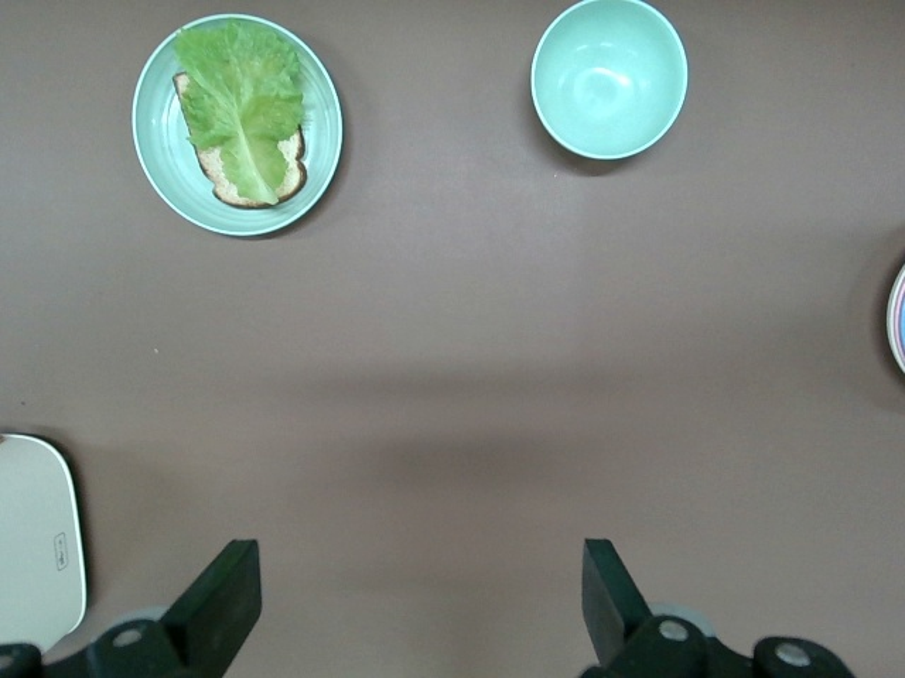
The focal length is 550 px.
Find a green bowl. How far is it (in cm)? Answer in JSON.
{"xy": [611, 64], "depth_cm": 50.3}
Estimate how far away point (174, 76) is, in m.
0.514
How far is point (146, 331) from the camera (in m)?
0.566
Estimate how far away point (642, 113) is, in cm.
49.8
